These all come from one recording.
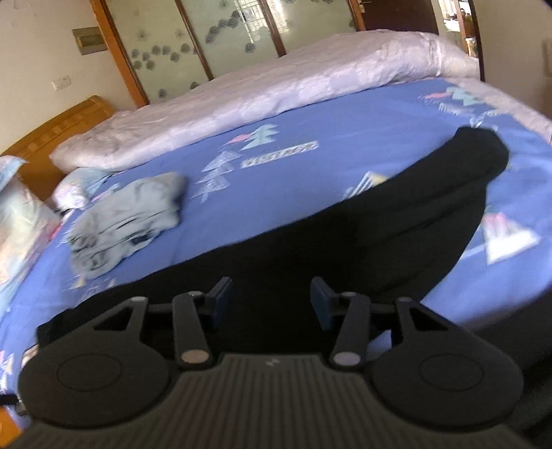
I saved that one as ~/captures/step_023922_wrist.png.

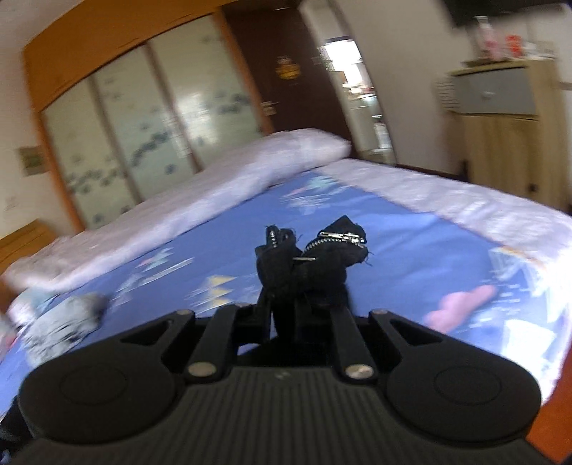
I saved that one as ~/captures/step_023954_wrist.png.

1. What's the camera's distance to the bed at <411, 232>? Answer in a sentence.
The camera sees the bed at <411, 232> at a depth of 15.7 inches.
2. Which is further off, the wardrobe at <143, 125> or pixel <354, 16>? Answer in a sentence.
Given the wardrobe at <143, 125> and pixel <354, 16>, the farther one from the lens is the wardrobe at <143, 125>.
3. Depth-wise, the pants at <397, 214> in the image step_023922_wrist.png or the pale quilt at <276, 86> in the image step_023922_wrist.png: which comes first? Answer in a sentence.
The pants at <397, 214> in the image step_023922_wrist.png and the pale quilt at <276, 86> in the image step_023922_wrist.png differ in depth, and the closer of them is the pants.
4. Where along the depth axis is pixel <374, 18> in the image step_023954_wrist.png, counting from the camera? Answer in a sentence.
The range from the camera to pixel <374, 18> in the image step_023954_wrist.png is 51.0 inches.
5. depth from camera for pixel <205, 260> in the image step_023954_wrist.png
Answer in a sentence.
Pixel <205, 260> in the image step_023954_wrist.png appears at a camera distance of 25.9 inches.
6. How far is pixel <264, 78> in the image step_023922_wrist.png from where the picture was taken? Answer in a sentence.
Seen from the camera, pixel <264, 78> in the image step_023922_wrist.png lies at a depth of 36.4 inches.
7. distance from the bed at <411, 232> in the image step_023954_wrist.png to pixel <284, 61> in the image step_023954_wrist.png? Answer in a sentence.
The distance separating the bed at <411, 232> in the image step_023954_wrist.png and pixel <284, 61> in the image step_023954_wrist.png is roughly 98.0 inches.
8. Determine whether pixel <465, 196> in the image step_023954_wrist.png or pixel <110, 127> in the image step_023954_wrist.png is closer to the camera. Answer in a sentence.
Of pixel <110, 127> in the image step_023954_wrist.png and pixel <465, 196> in the image step_023954_wrist.png, the one nearer the lens is pixel <465, 196> in the image step_023954_wrist.png.
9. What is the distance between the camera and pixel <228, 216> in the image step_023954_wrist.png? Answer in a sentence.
The camera depth at pixel <228, 216> in the image step_023954_wrist.png is 35.8 inches.
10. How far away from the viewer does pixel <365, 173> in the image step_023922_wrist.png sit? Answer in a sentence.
The camera sees pixel <365, 173> in the image step_023922_wrist.png at a depth of 16.0 inches.
